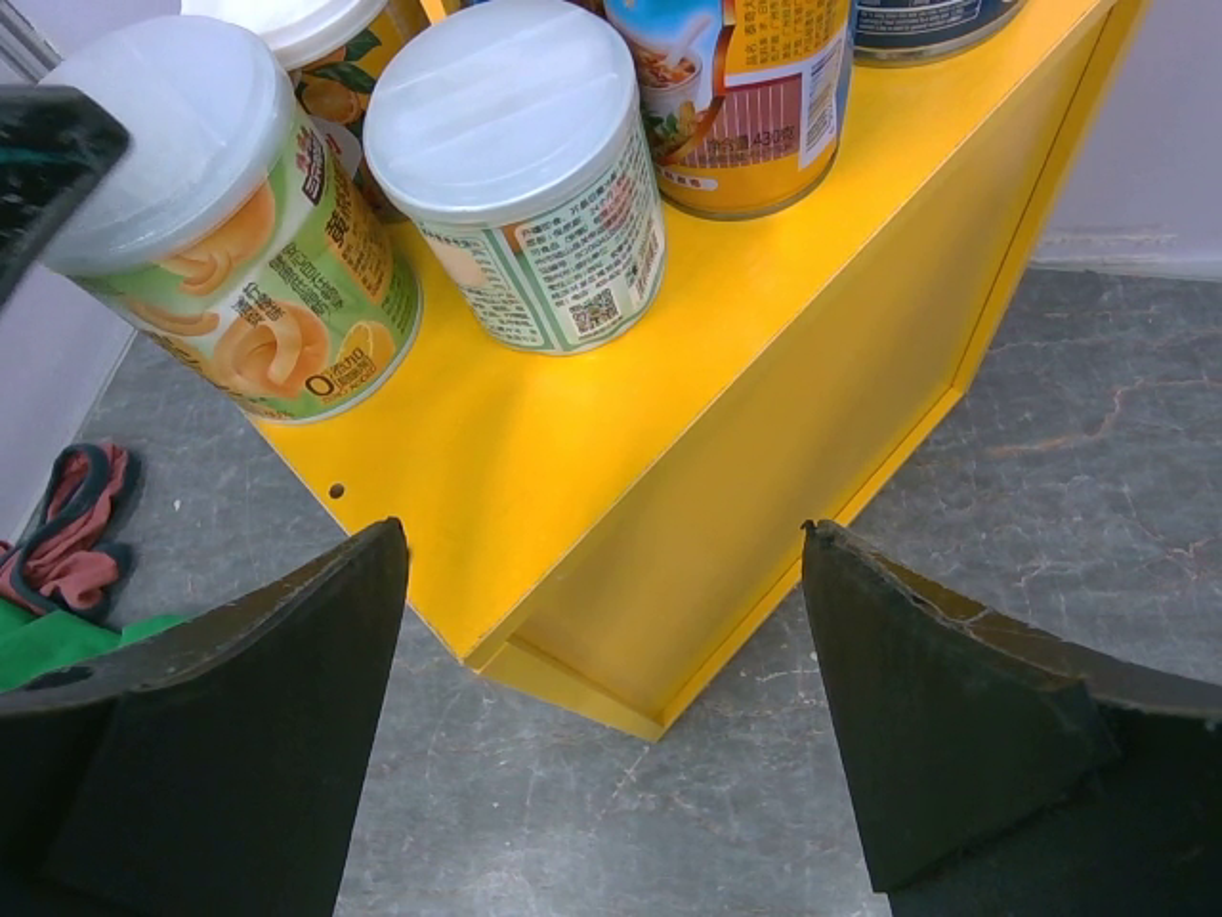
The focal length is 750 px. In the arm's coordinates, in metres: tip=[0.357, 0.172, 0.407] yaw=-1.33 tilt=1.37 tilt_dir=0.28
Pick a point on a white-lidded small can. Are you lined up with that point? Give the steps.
White-lidded small can: pixel (503, 125)
Spot straight below the gripper: (729, 749)
Error right in the image ≈ -0.017 m
Error up in the image ≈ 0.093 m
Image right, in the arm's axes = (cos(yaw), sin(yaw)) = (cos(-1.33), sin(-1.33)) = (0.238, -0.971)
Image up, in the arm's axes = (-sin(yaw), cos(yaw)) = (0.971, 0.238)
Move = error right × image right + error up × image up = -0.017 × (0.238, -0.971) + 0.093 × (0.971, 0.238) = (0.086, 0.039) m
Target = tip + move = (0.357, 0.172) + (0.086, 0.039) = (0.443, 0.211) m
Distance to move = √(0.086² + 0.039²) = 0.094 m
Lined up (within 0.02 m)? 0.094 ≥ 0.02, so no
